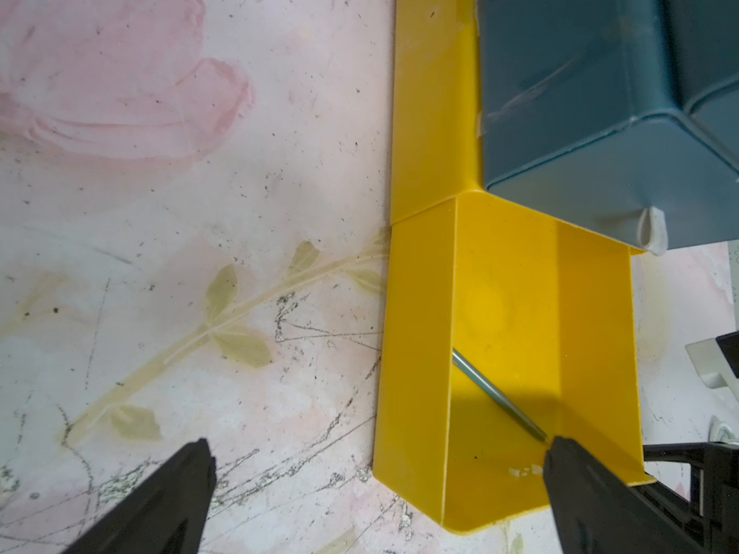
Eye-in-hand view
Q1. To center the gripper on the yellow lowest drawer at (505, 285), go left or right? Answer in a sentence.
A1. To line up with the yellow lowest drawer at (505, 285), the gripper must shift right.

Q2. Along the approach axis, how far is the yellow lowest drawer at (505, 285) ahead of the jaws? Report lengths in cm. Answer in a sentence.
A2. Counting only the direction the gripper points, the yellow lowest drawer at (505, 285) is ahead of the jaw tips by 18 cm.

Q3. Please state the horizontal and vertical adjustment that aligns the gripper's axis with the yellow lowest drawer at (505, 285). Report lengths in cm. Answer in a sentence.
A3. In the end effector's frame, pointing the fingers straight at the yellow lowest drawer at (505, 285) calls for a shift of 10 cm right and 5 cm down.

